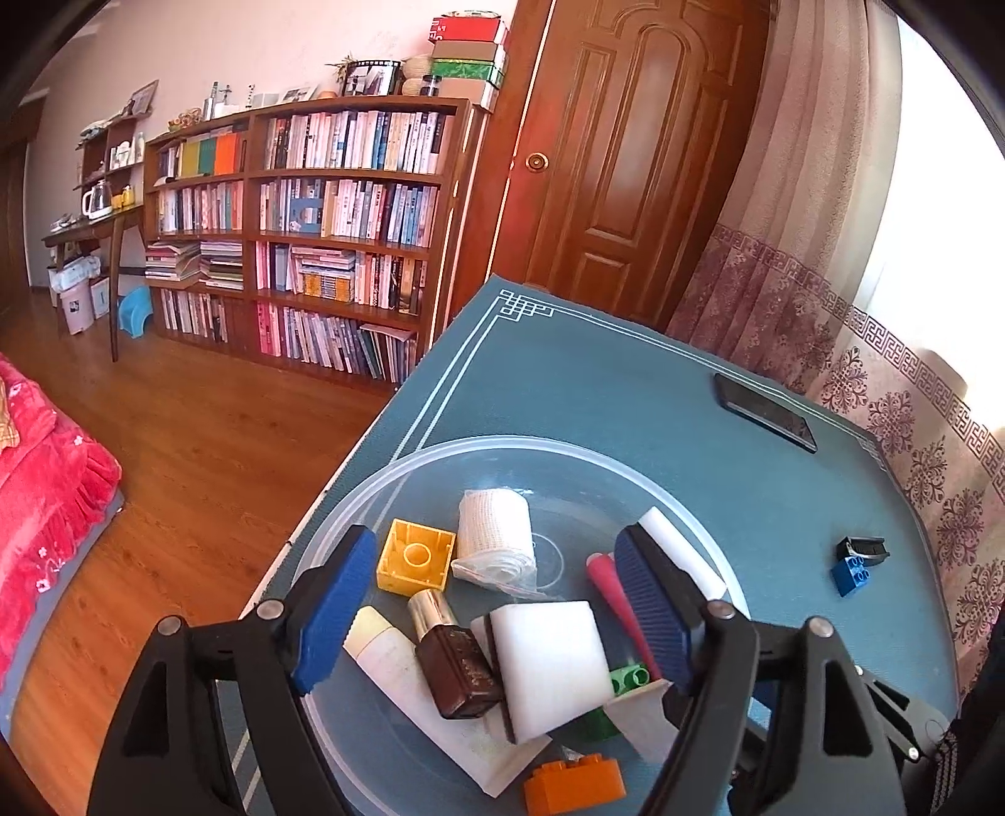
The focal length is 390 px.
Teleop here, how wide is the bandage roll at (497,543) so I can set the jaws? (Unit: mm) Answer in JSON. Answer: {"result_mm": 36}
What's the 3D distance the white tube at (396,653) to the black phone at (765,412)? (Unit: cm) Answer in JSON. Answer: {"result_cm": 47.0}
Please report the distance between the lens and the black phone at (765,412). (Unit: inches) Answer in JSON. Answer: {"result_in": 15.5}
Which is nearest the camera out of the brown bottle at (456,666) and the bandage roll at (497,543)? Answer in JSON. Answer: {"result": "brown bottle"}
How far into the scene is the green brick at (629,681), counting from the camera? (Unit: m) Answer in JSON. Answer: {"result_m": 0.136}
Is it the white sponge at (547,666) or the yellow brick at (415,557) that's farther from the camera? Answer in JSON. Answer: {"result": "yellow brick"}
